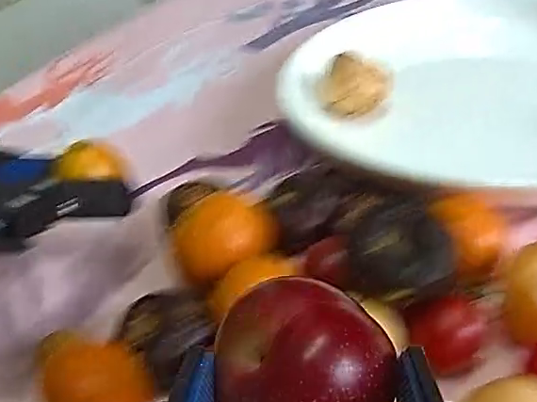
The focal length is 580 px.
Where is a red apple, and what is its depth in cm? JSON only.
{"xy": [306, 371], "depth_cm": 10.6}
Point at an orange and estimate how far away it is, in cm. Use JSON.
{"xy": [222, 231], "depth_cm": 24.0}
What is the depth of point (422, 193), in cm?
26.6
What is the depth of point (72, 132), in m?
0.41
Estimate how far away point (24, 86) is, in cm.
50.1
